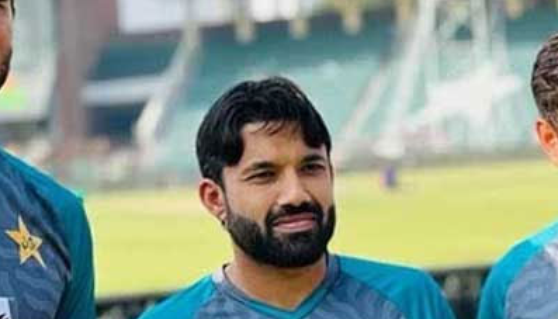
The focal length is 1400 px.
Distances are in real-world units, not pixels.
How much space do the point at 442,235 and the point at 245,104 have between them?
17.3 meters

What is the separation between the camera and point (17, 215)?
7.92ft

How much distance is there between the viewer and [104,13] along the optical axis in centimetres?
6092

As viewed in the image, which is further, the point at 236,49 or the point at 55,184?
the point at 236,49

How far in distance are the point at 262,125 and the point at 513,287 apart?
2.02ft

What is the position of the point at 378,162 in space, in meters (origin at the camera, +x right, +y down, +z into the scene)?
(2.58, 0.07, 36.28)

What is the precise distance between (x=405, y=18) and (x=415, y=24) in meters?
0.42

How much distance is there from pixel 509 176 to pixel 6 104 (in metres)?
22.5

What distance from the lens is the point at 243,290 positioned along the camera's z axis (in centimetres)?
268

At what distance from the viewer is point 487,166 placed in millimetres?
34900

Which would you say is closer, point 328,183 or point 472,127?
point 328,183

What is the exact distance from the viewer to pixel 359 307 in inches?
105

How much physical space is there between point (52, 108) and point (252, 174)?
157 feet

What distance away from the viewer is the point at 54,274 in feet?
7.97

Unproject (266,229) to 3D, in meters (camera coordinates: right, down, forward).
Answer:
(-0.02, 0.13, 2.58)

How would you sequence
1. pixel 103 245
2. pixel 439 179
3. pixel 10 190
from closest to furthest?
pixel 10 190 < pixel 103 245 < pixel 439 179

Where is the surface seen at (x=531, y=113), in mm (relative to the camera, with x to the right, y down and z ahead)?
(7957, -1459, 44187)

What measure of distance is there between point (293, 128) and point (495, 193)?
79.7 feet

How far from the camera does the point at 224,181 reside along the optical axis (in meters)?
2.67

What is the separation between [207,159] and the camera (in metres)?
2.72

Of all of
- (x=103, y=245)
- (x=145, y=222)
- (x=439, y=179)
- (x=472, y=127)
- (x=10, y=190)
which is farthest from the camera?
(x=472, y=127)

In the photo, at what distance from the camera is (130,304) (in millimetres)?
5671
